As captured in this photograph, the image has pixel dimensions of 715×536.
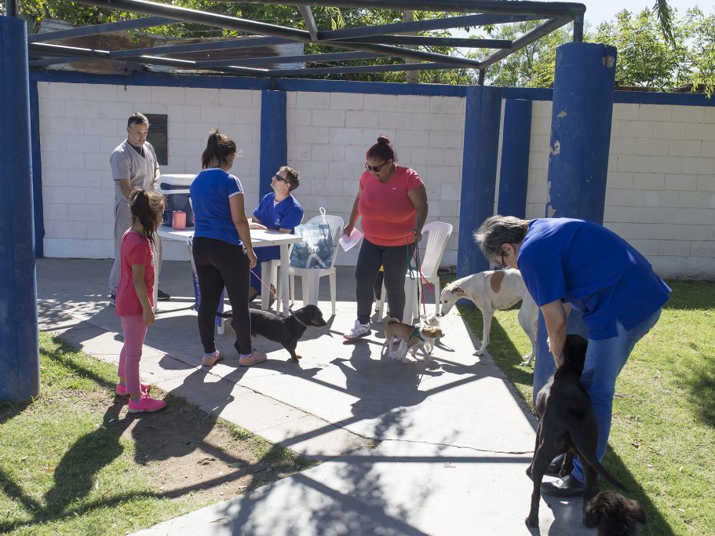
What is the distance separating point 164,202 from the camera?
15.2 feet

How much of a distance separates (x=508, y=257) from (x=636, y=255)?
0.61 m

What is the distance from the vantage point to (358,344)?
6453 mm

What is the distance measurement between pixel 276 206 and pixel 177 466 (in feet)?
12.1

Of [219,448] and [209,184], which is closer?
[219,448]

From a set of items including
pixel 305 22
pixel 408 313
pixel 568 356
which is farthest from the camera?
pixel 408 313

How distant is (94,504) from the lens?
3444 mm

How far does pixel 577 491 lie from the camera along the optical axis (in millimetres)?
3651

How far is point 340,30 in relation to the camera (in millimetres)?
5625

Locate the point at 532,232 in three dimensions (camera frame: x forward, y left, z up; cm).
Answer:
(341, -82, 16)

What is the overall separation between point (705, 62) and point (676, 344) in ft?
11.9

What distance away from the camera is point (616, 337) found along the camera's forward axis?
337 cm

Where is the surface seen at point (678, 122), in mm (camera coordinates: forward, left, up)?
(9801, -4293, 1952)

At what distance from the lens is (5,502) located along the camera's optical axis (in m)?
3.44

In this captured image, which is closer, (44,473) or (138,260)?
(44,473)

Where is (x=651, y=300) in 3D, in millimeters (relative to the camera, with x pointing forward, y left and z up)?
(3371, -1350, -152)

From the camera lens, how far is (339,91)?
9.85m

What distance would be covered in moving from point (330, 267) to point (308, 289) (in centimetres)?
34

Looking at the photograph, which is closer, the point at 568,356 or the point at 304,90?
the point at 568,356

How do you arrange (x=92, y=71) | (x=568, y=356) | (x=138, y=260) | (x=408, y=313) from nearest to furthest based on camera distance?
(x=568, y=356) → (x=138, y=260) → (x=408, y=313) → (x=92, y=71)

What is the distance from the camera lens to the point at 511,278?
605cm

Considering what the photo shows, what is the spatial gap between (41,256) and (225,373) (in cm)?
589

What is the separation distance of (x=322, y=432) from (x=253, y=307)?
10.7ft
